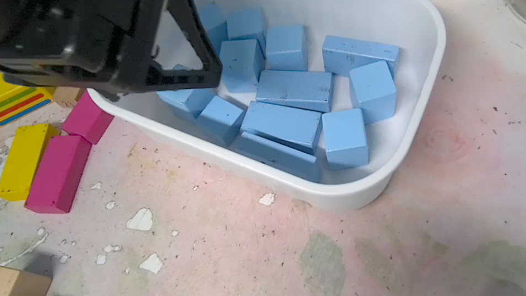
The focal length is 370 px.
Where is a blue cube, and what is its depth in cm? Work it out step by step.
Pixel: (373, 92)
Opposite edges: (351, 99), (394, 86)
Size in pixels = √((394 - 351)² + (99 - 86)²) = 45 px
True size ≈ 3.4 cm
Depth = focal length × true size / size in pixels = 370 × 3.4 / 45 = 28.0 cm
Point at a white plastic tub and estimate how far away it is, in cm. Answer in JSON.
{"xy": [340, 3], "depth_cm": 30.8}
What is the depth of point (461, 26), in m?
0.341
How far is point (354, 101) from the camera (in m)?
0.294
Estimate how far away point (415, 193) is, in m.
0.277
